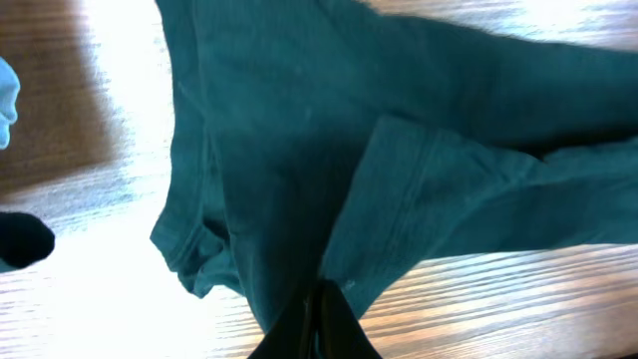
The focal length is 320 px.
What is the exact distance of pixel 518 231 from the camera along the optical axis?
0.243 meters

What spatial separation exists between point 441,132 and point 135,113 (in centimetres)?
17.6

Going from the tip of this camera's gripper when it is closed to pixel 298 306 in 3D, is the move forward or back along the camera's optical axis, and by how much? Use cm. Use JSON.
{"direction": "back", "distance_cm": 2.1}

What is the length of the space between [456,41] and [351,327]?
0.577ft

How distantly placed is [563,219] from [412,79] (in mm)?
168

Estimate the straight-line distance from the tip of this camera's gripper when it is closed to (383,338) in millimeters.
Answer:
209

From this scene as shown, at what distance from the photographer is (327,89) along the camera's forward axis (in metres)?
0.180

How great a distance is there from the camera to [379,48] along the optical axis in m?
0.177

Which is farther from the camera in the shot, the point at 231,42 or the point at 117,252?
the point at 117,252

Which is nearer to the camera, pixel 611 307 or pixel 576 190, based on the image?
pixel 576 190

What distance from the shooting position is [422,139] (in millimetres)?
198

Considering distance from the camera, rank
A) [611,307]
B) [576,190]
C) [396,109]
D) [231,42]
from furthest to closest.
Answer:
1. [611,307]
2. [576,190]
3. [396,109]
4. [231,42]

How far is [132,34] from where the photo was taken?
6.21 inches

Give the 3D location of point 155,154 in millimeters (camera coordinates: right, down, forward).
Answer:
(-92, -15, 181)

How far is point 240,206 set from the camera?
191 millimetres

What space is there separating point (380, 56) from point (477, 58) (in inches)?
2.36

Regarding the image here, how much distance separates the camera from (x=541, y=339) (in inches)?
12.24

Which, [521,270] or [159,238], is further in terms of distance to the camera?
[521,270]

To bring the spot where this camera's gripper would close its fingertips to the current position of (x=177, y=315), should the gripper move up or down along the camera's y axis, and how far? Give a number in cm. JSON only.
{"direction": "down", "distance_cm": 6.1}

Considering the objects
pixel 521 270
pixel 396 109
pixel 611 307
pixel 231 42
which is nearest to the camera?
pixel 231 42

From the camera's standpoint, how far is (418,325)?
0.272 metres

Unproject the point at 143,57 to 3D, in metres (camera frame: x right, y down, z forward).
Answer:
(-0.089, -0.062, 0.162)

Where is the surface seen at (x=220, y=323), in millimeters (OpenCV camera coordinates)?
(-72, 104, 235)

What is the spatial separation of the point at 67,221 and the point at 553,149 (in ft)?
1.023

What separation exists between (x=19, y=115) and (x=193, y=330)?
170mm

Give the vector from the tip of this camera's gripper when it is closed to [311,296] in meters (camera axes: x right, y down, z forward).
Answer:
(-0.001, -0.004, -0.014)

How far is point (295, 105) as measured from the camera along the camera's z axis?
18.0 cm
